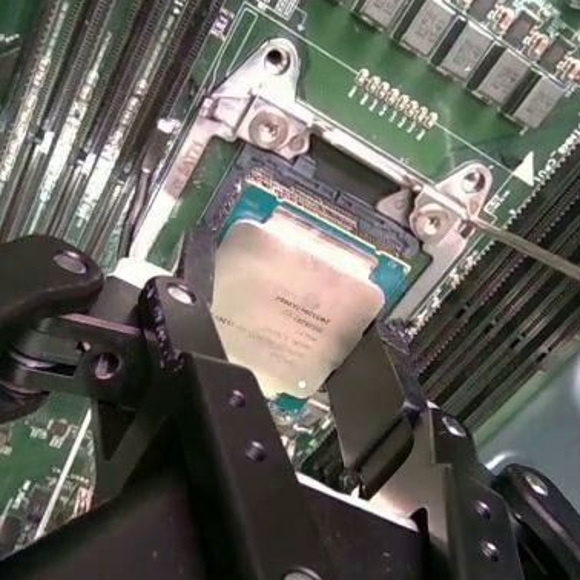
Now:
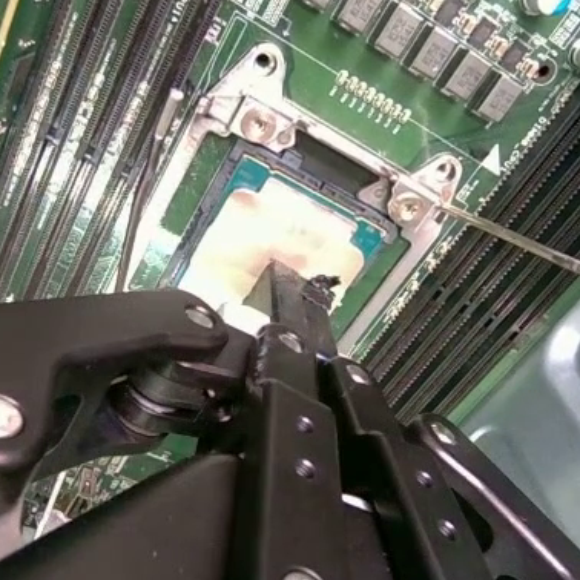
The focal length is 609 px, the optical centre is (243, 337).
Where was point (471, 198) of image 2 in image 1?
[501, 210]
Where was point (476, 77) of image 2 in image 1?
[512, 78]
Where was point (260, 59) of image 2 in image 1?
[271, 55]
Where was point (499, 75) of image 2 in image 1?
[538, 76]
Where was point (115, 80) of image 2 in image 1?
[110, 78]
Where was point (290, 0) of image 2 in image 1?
out of view
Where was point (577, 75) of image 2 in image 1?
out of view
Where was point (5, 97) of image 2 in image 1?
out of view
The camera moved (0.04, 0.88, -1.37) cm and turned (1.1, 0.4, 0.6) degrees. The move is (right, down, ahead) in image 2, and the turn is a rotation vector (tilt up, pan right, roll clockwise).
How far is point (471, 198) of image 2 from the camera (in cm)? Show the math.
In image 1: (501, 210)
Lens distortion: small
With the camera's turn undone = (501, 210) rotated by (-1.1, -0.4, -0.6) degrees = (494, 220)
Disparity in x = 494 - 471 = 23 px
Pixels from centre = 494 - 243 = 251 px
Depth = (focal length · move right - pixels from centre · move ahead) / disparity = (609 · 0.04 - 251 · (-1.37)) / 23 = (24.36 - (-343.87)) / 23 = 368.23 / 23 = 16.0 cm
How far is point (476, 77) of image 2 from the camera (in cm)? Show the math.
In image 1: (512, 78)
Lens distortion: small
With the camera's turn undone = (512, 78) rotated by (-1.1, -0.4, -0.6) degrees = (502, 90)
Disparity in x = 502 - 476 = 26 px
Pixels from centre = 502 - 243 = 259 px
Depth = (focal length · move right - pixels from centre · move ahead) / disparity = (609 · 0.04 - 259 · (-1.37)) / 26 = (24.36 - (-354.83)) / 26 = 379.19 / 26 = 14.6 cm
